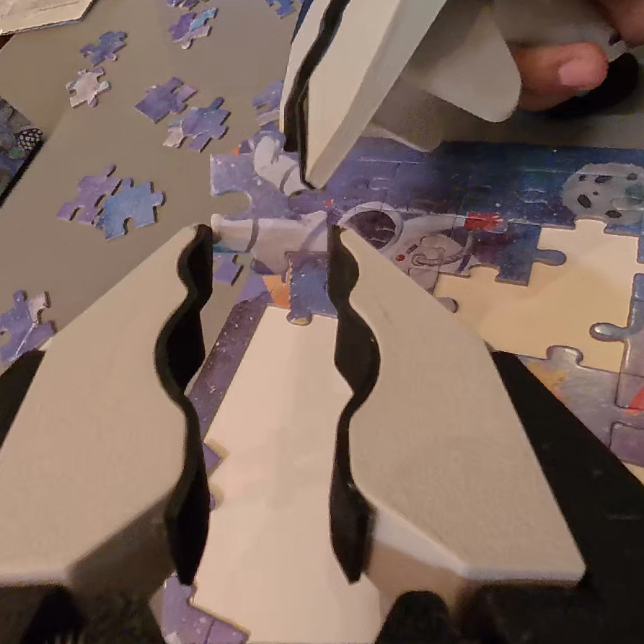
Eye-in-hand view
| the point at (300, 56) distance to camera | 17.0 cm. |
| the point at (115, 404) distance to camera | 8.3 cm. |
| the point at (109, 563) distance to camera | 6.4 cm. |
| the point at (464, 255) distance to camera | 22.4 cm. |
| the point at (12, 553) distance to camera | 6.4 cm. |
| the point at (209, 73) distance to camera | 33.7 cm. |
